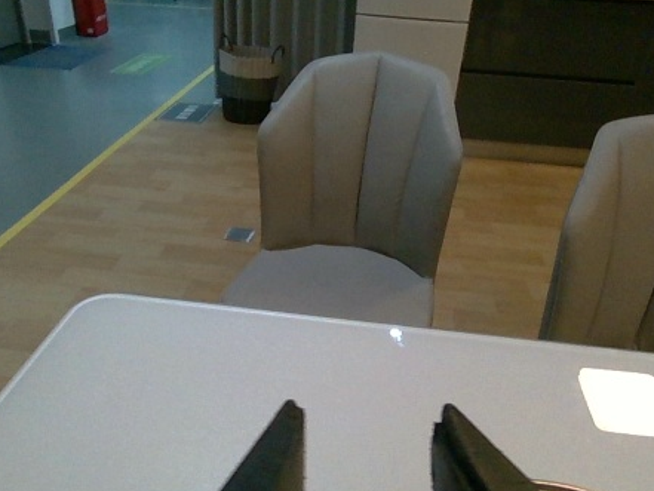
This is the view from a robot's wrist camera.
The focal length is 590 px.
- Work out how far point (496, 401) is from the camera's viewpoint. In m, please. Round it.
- 0.65 m
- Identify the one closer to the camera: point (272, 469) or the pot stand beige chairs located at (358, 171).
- point (272, 469)
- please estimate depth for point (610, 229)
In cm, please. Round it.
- 109 cm
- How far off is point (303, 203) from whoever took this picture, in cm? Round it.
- 153 cm
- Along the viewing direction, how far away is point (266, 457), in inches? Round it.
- 3 in
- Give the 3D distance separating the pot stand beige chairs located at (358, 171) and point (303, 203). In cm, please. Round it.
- 16 cm
